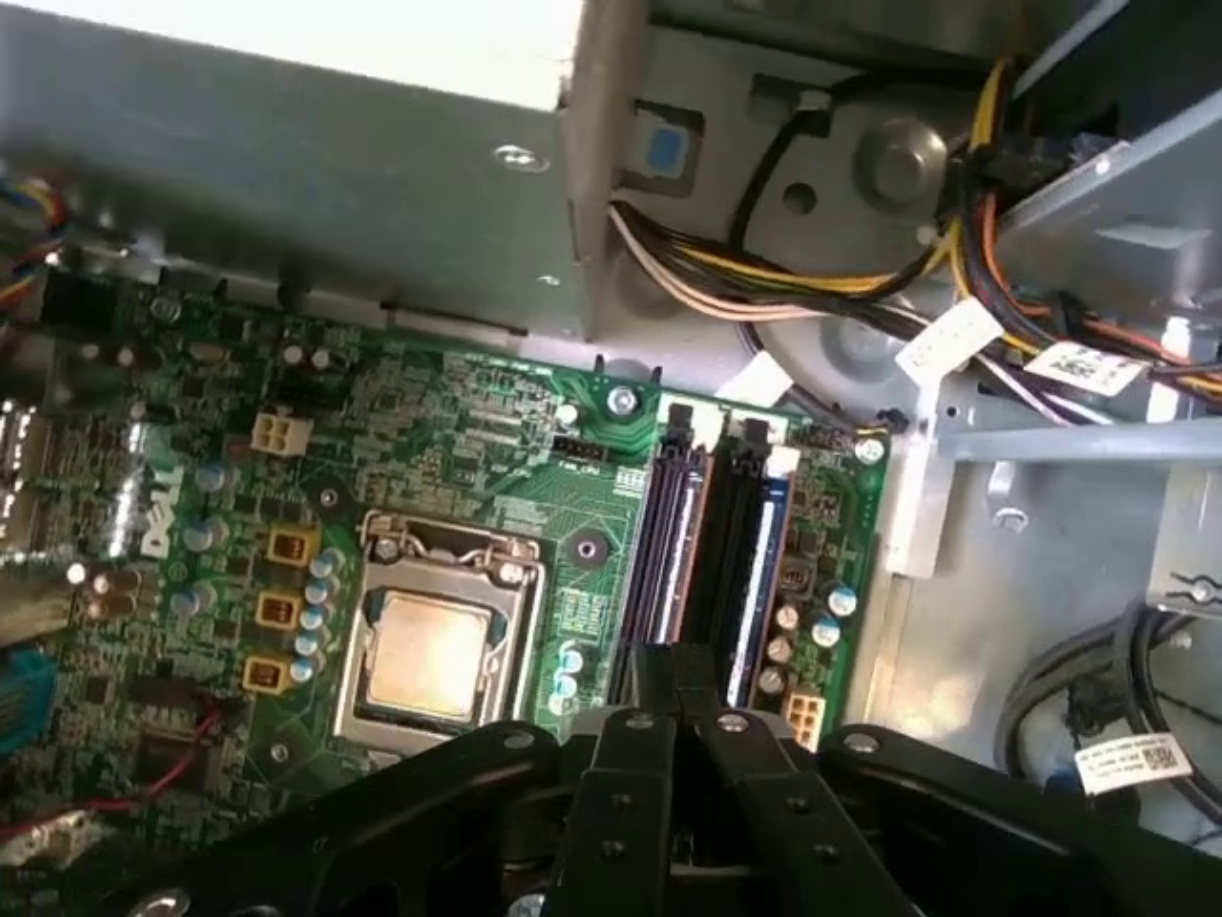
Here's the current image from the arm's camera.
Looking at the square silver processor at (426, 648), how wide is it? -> about 3.2 centimeters
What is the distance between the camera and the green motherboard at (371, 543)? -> about 21.3 centimeters
